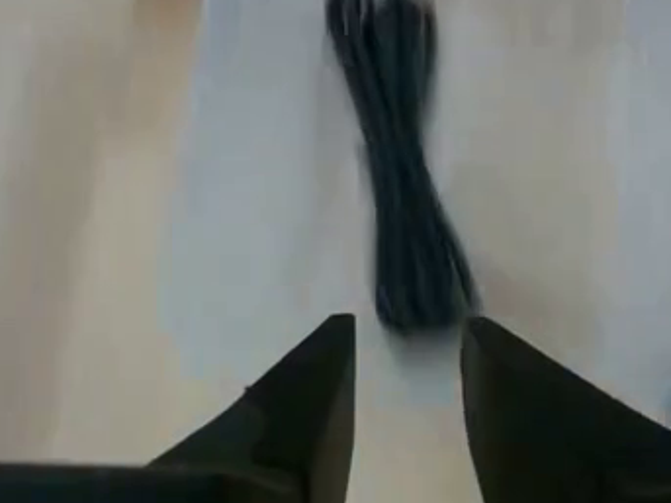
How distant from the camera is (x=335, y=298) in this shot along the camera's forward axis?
25.5 cm

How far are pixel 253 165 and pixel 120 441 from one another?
12.8cm

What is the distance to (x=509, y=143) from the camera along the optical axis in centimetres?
24.7

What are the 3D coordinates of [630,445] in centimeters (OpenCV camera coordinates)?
(2.9, 1.9, 6.2)

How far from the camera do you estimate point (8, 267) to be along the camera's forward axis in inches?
11.27

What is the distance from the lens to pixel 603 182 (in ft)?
0.779

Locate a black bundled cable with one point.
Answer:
(398, 220)

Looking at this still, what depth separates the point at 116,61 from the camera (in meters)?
0.287

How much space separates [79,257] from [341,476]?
0.742 ft

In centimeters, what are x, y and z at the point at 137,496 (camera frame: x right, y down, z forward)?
(-1.1, 1.3, 3.5)

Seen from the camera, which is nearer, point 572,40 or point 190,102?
point 572,40

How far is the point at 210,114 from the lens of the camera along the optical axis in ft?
0.903

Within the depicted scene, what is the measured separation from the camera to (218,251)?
0.267 meters

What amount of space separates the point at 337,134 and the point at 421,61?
4.5cm

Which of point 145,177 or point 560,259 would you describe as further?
point 145,177

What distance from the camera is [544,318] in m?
0.238

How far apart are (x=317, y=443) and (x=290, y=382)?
15 millimetres

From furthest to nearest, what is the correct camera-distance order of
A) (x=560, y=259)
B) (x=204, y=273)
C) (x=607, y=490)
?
1. (x=204, y=273)
2. (x=560, y=259)
3. (x=607, y=490)
